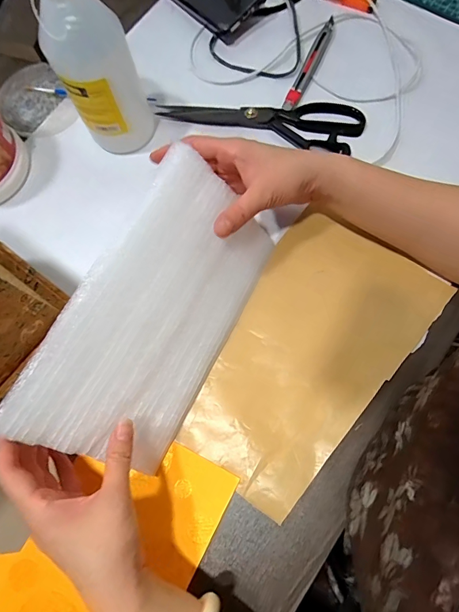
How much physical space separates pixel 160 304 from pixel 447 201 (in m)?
0.281

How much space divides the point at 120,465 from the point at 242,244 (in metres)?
0.234

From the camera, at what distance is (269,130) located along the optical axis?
460mm

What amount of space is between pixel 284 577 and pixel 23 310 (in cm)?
32.9

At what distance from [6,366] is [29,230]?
0.171 m

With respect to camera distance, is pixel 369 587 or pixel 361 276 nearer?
pixel 369 587

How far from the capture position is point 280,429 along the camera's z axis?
0.362m

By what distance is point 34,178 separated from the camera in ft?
1.538

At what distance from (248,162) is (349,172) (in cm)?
9.5

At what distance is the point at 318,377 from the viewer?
37.4 centimetres

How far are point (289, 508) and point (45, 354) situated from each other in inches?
9.86

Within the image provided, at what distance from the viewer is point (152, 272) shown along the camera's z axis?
1.055 feet

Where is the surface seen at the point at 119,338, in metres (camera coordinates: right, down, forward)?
(-0.088, 0.027, 0.309)

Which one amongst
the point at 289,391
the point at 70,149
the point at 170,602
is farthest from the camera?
the point at 70,149

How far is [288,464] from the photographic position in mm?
352

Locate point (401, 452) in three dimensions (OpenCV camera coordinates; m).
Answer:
(0.128, 0.109, 0.267)

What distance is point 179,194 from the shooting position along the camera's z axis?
1.094 ft

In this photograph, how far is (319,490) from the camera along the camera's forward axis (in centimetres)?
34.4

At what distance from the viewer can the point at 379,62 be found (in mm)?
494

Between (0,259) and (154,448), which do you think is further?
(0,259)

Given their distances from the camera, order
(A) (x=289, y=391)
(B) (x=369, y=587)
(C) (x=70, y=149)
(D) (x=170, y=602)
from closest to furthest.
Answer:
(B) (x=369, y=587)
(D) (x=170, y=602)
(A) (x=289, y=391)
(C) (x=70, y=149)

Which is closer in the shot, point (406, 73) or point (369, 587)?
point (369, 587)

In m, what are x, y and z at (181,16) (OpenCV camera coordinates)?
(-0.063, -0.384, 0.524)
